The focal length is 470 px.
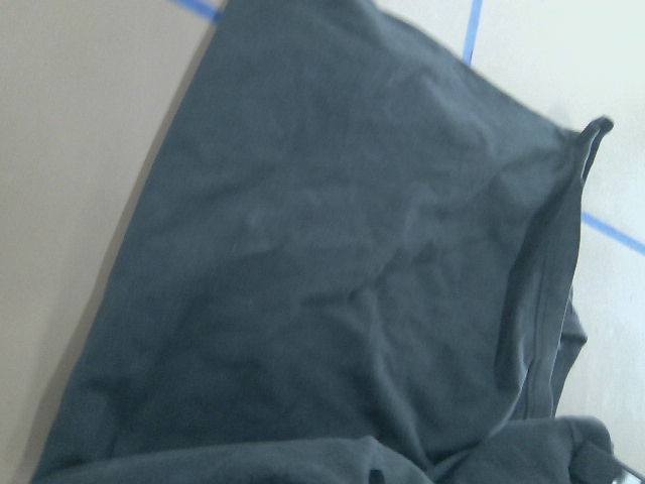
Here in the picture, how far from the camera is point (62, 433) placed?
9.08 inches

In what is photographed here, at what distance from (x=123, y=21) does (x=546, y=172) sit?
1.108ft

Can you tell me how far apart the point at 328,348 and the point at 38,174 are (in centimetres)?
18.7

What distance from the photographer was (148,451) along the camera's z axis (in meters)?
0.25

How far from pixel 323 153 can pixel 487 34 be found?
0.20m

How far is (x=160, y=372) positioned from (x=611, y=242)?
41.6 cm

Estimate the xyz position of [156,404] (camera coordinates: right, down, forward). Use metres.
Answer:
(-0.088, 0.085, 0.249)

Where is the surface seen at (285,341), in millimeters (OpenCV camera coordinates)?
(-22, 58, 280)

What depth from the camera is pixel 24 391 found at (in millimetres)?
230

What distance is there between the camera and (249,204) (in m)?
0.28

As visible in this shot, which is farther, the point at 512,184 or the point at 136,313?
the point at 512,184

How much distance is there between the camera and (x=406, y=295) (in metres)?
0.33

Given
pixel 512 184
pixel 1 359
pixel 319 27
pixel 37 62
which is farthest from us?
pixel 512 184

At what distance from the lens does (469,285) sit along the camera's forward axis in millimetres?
355

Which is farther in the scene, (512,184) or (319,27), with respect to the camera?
(512,184)

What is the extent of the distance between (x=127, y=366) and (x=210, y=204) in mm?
99

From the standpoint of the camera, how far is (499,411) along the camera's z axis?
335 millimetres

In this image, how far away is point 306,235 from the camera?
0.30m

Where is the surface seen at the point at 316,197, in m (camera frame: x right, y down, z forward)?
(-0.004, -0.031, 0.304)

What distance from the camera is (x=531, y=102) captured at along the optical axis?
0.42 metres

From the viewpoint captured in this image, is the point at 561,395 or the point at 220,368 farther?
the point at 561,395

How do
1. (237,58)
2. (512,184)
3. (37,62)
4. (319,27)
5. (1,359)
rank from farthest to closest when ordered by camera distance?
(512,184) → (319,27) → (237,58) → (37,62) → (1,359)

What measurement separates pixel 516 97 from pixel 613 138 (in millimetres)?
133
